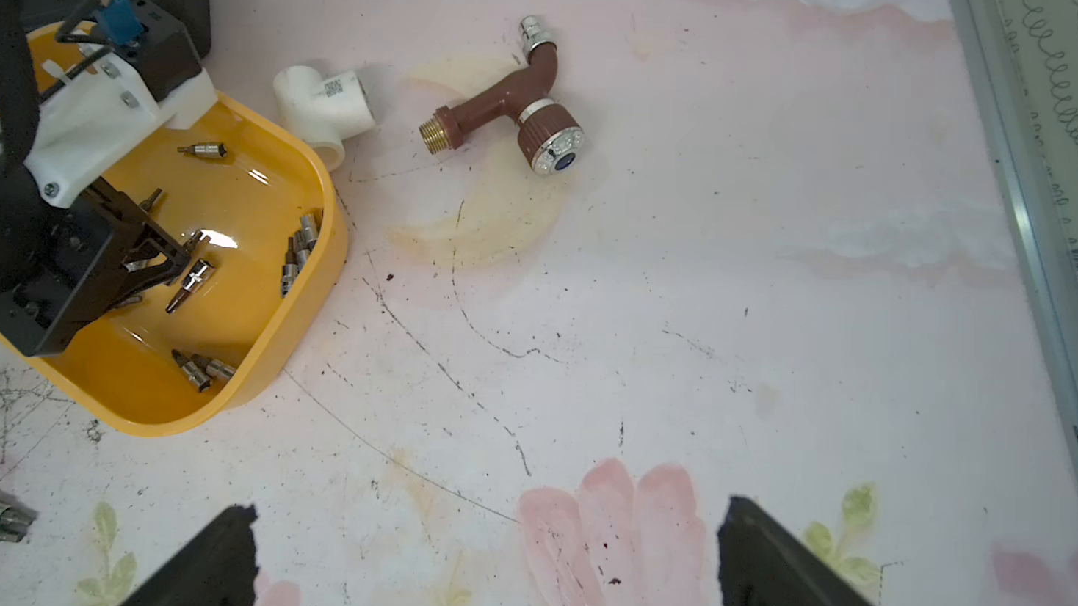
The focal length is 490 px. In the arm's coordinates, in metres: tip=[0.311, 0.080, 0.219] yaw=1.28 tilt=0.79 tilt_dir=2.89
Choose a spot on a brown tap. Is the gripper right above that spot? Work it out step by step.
Brown tap: pixel (549, 133)
Where the gripper would land: (497, 459)
Error right in the image ~ 0.034 m
Error up in the image ~ 0.174 m
Image right, in the arm's axes = (cos(yaw), sin(yaw)) = (cos(1.28), sin(1.28)) = (0.287, 0.958)
Image up, in the arm's axes = (-sin(yaw), cos(yaw)) = (-0.958, 0.287)
Move = error right * image right + error up * image up = 0.034 * (0.287, 0.958) + 0.174 * (-0.958, 0.287) = (-0.157, 0.083) m
New position = tip + move = (0.311, 0.080) + (-0.157, 0.083) = (0.154, 0.163) m
Distance to move = sqrt((-0.157)**2 + 0.083**2) = 0.178 m
Lined up (within 0.02 m)? 0.178 >= 0.02, so no
